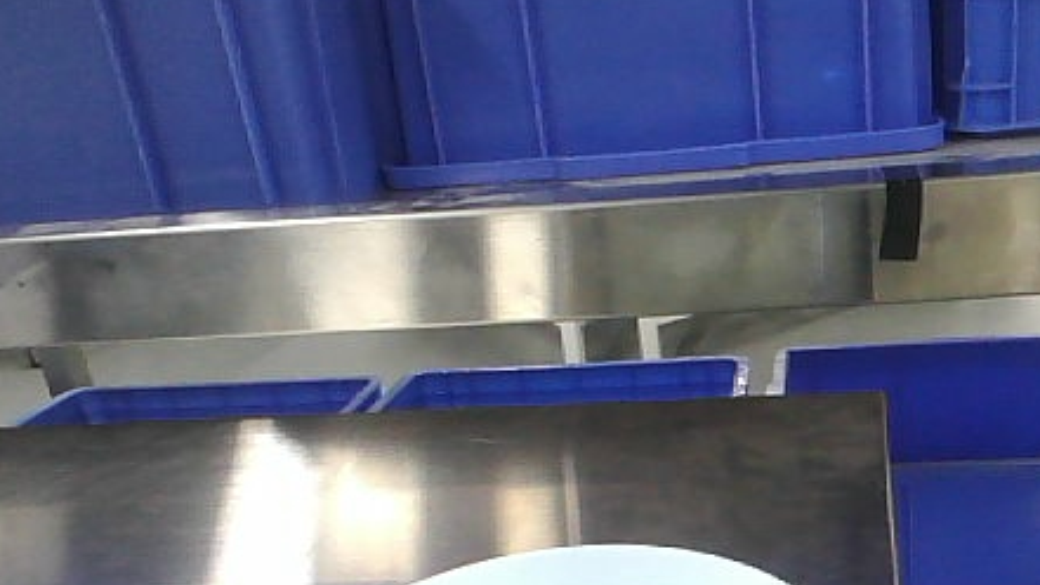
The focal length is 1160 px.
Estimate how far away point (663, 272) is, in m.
0.553
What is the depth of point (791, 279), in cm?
54.5
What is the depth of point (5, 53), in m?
0.656
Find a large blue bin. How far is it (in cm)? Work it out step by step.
Pixel: (583, 36)
Opposite edges: (391, 42), (928, 10)
Size in the image = √((928 − 391)² + (42 − 10)²) = 538 px
Physical size ≈ 32.4 cm
Depth = focal length × physical size ÷ size in the image = 1160 × 32.4 ÷ 538 = 69.9 cm
